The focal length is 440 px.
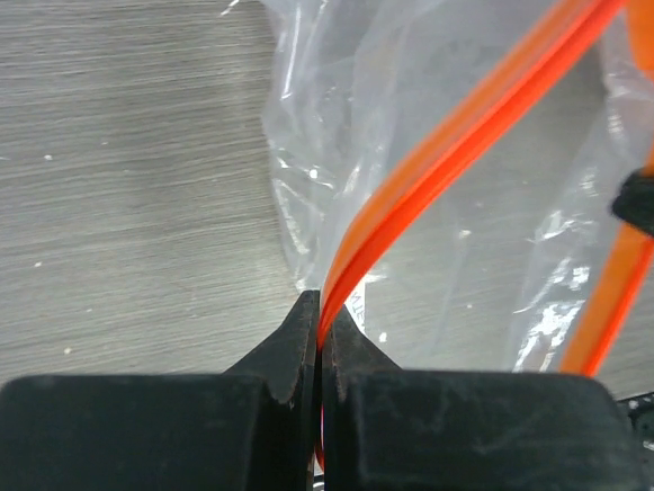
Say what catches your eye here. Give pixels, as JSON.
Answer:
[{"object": "orange-red zipper", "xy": [459, 137]}]

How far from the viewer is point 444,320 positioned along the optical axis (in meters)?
0.37

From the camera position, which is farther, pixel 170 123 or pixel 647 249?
pixel 170 123

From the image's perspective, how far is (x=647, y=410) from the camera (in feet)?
1.43

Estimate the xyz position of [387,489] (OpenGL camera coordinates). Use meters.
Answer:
(0.004, -0.017, -0.030)

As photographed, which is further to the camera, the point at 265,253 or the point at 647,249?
the point at 265,253

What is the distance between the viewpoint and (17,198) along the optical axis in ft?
0.94

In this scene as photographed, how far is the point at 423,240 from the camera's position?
0.35m

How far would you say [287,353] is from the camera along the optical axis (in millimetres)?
93

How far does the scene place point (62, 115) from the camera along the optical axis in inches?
11.20

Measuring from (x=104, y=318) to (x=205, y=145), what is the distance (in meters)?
0.14

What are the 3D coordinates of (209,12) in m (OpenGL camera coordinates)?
(-0.078, 0.154, -0.292)

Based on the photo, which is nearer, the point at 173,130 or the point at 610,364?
the point at 173,130

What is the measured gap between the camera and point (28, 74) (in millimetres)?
276

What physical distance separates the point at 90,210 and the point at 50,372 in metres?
0.12

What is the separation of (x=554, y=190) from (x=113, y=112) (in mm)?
346

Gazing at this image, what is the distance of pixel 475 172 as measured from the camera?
0.35m

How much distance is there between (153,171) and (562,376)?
0.31 meters
